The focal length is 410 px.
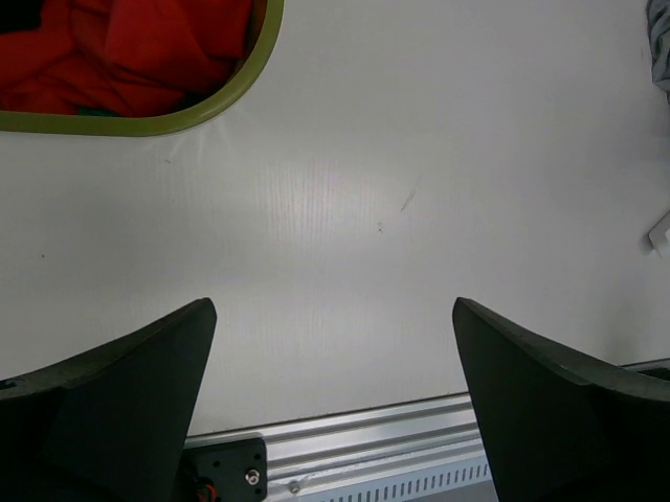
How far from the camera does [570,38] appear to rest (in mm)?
460

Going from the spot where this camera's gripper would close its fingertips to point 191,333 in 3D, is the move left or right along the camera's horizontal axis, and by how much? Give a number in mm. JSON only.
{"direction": "left", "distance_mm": 44}

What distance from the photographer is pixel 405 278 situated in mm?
447

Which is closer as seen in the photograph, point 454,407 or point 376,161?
point 376,161

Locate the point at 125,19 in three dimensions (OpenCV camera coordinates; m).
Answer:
(-0.114, -0.127, 0.217)

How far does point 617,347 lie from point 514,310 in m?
0.202

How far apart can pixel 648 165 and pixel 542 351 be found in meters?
0.587

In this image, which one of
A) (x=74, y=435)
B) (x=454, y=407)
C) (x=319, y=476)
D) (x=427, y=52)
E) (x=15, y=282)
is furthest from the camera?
(x=454, y=407)

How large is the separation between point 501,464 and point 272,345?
326 mm

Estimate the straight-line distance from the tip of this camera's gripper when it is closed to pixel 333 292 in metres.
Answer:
0.274

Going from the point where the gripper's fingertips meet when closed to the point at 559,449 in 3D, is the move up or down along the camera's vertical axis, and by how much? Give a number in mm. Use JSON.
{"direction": "down", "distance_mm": 20}

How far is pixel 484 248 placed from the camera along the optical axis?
1.550ft

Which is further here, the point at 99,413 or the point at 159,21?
the point at 159,21

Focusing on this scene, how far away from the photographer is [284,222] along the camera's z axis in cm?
39.5

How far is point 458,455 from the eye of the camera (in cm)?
51.2

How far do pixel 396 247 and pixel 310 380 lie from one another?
0.167 m

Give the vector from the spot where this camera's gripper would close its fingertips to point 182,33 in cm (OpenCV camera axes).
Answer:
(-8.4, -14.1, 7.6)

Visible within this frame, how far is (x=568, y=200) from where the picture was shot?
0.500 m

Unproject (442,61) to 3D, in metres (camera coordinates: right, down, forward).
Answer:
(0.107, -0.200, 0.416)

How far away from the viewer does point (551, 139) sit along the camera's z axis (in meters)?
0.475

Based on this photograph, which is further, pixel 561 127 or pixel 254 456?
pixel 561 127

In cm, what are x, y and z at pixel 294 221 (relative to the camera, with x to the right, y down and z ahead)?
(-4.1, -3.5, 39.8)

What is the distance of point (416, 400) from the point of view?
0.480 meters

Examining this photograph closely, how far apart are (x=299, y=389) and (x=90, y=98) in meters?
0.318

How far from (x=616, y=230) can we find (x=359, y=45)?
41.1 cm

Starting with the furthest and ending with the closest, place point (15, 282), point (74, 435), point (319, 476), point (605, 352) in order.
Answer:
point (605, 352), point (319, 476), point (15, 282), point (74, 435)

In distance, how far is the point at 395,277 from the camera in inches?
17.43
